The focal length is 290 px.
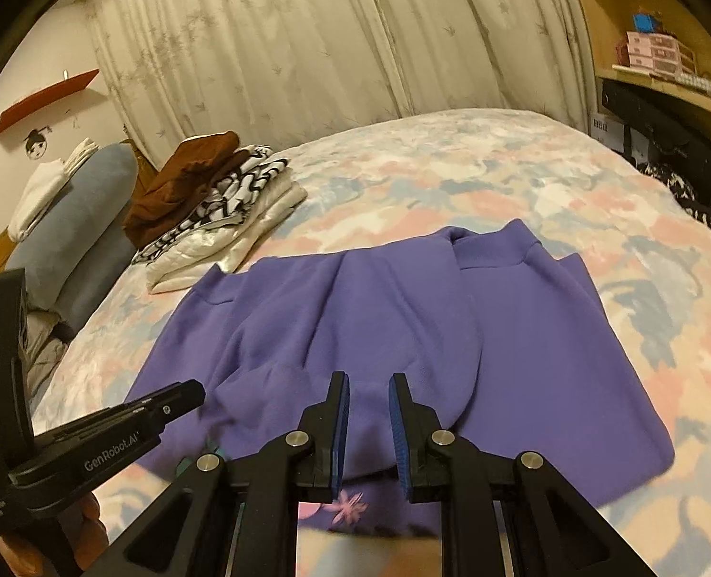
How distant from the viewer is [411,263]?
29.5cm

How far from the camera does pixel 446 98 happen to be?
3.646ft

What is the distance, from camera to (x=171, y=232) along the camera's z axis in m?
0.48

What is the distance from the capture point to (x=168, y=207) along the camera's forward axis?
1.485 feet

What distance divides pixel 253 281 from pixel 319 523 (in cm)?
27.6

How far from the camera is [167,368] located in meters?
0.29

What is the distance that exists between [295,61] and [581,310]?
4.856 feet

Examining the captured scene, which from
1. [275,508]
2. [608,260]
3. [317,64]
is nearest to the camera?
[275,508]

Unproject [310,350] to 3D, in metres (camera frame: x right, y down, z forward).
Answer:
(-0.040, 0.055, 0.258)

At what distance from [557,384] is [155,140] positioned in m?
2.05

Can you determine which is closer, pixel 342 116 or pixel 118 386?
pixel 118 386

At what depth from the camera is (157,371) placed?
287 mm

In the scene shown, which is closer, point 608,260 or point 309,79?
point 608,260

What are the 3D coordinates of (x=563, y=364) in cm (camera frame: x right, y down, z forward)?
(16.6, 5.8, 18.6)

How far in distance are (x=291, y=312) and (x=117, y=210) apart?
39.84 inches

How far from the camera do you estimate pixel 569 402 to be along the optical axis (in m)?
0.16

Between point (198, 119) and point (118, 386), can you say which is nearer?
point (118, 386)

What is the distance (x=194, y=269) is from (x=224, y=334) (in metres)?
0.25

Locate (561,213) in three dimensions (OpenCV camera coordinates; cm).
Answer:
(30.3, -11.6, 34.9)

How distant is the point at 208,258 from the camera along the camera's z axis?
47.8cm

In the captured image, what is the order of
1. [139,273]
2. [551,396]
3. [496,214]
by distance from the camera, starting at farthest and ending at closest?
[139,273]
[496,214]
[551,396]

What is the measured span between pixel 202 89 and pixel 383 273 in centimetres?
160.3

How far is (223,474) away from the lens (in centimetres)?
6.2
